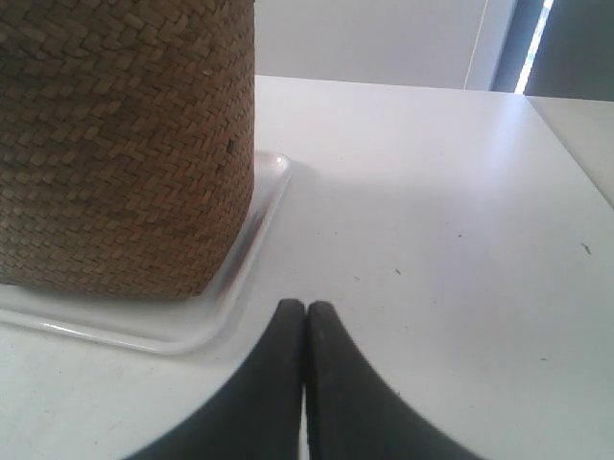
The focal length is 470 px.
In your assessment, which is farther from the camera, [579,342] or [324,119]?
[324,119]

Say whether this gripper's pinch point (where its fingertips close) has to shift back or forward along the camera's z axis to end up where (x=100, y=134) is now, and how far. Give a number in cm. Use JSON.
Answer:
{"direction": "forward", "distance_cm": 10.8}

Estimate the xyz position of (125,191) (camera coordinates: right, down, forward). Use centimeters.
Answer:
(-9.6, -1.0, 25.2)

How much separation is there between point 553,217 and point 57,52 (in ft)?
1.351

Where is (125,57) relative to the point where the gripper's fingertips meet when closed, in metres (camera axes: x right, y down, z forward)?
(-0.080, -0.100, 0.092)

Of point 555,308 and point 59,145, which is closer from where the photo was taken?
point 59,145

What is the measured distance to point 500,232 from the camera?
0.412m

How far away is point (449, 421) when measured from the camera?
0.873 feet

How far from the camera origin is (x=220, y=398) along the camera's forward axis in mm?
74

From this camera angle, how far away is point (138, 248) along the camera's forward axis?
0.279 metres

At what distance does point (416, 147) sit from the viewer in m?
0.542

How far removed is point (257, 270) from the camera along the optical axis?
0.363 metres

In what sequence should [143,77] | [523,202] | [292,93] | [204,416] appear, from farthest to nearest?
[292,93] > [523,202] > [143,77] > [204,416]

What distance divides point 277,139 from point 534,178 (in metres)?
0.279

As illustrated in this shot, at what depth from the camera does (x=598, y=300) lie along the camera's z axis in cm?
34.9

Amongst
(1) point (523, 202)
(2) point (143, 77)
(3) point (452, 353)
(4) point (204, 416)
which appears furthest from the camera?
(1) point (523, 202)

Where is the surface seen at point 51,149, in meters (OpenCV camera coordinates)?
(-0.121, -0.029, 0.227)

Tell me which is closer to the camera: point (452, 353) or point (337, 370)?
point (337, 370)

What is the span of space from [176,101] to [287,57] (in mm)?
598

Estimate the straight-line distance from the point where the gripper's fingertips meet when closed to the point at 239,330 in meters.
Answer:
0.205

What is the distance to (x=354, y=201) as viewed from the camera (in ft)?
1.463

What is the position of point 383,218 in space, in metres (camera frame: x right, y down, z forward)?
(0.070, 0.008, 0.424)

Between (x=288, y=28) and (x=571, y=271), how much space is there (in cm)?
58.1

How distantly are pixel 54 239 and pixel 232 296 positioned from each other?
0.122 metres

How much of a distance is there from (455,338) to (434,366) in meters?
0.029

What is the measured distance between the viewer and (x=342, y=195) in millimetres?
455

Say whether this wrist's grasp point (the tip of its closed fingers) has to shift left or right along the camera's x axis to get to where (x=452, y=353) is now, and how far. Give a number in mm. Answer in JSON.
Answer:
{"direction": "right", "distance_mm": 95}
